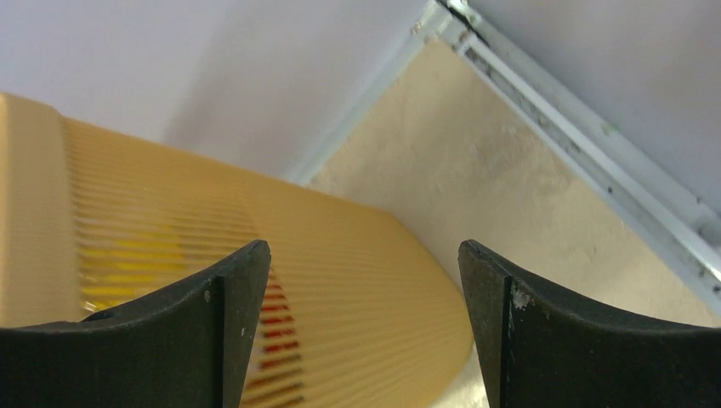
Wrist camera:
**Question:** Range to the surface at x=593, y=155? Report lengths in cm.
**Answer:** About 29.2 centimeters from the camera.

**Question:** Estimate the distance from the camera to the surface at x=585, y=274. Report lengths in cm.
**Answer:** Roughly 27.2 centimeters from the viewpoint.

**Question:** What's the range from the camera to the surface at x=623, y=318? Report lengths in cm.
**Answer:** Approximately 7.2 centimeters.

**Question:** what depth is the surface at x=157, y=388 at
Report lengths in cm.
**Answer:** The surface at x=157, y=388 sits about 7.1 centimeters away.

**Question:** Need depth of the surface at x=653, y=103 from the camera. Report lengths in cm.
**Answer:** 25.2 centimeters.

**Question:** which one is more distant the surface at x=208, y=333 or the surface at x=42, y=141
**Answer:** That's the surface at x=42, y=141.

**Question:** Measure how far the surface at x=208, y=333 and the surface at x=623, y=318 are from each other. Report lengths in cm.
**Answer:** About 9.4 centimeters, straight-line.

